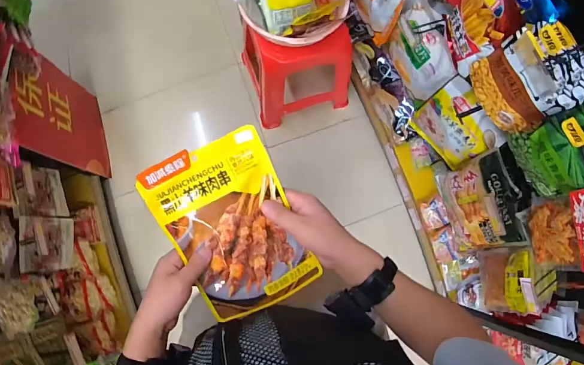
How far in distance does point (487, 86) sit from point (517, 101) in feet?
0.260

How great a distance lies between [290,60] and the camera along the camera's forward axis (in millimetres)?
1069

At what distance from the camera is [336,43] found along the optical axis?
1055mm

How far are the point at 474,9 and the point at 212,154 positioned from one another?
60.0 centimetres

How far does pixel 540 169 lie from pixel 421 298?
0.426m

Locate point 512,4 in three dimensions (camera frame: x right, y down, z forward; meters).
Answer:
(0.413, -0.313, 0.529)

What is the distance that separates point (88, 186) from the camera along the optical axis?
48.17 inches

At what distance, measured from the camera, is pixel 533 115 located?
24.40 inches

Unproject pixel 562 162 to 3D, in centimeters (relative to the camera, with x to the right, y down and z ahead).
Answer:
(50.4, -2.3, 55.1)

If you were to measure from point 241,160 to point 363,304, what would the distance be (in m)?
0.244

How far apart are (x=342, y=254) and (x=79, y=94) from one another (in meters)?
1.302

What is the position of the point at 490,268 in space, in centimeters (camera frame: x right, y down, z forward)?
(57.4, 26.0, 93.7)

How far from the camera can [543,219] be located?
0.677 meters

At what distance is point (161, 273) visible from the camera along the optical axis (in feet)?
1.433

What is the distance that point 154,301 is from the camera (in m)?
0.414

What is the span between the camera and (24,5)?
75.8 cm

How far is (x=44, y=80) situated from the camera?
1.015 meters
